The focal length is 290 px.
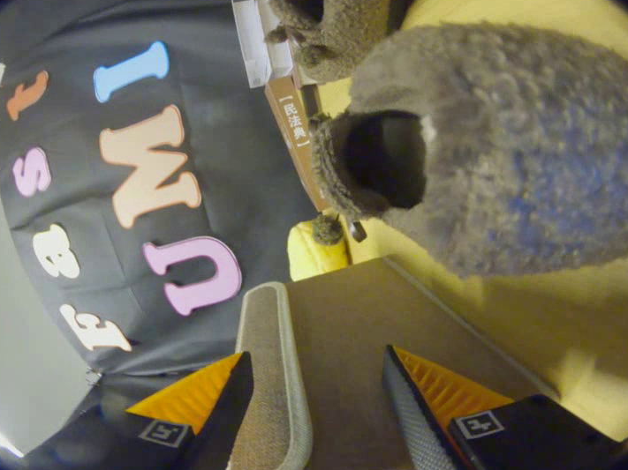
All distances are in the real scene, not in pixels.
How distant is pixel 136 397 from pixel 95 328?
381mm

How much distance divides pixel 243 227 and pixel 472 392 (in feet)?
2.869

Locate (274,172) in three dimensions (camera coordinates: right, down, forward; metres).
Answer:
(-0.121, -0.220, 0.859)

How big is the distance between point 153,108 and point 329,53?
82.5 centimetres

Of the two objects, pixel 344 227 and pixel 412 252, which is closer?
pixel 412 252

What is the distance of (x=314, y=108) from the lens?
0.461 metres

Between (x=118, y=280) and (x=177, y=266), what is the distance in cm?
26.6

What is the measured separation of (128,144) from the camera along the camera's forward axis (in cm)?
75.5

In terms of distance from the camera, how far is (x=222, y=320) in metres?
0.998

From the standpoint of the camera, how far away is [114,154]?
75.7cm

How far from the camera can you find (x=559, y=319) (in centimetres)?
9.9

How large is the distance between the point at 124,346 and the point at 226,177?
940 mm

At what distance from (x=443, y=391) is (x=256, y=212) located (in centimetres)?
85.1

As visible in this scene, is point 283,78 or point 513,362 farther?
point 283,78

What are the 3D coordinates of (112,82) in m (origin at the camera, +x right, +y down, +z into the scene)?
(-0.683, -0.603, 0.664)

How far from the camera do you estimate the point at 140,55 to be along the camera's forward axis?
646 millimetres

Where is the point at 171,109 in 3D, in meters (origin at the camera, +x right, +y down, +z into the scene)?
(-0.441, -0.450, 0.744)

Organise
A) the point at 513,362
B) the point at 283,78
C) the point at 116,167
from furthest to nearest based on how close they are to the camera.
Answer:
the point at 116,167 → the point at 283,78 → the point at 513,362

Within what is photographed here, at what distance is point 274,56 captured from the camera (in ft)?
1.158

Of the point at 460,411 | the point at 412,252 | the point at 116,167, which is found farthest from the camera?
the point at 116,167

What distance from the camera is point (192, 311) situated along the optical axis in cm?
97.0

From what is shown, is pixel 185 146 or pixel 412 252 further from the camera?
pixel 185 146

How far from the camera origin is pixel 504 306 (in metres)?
0.146
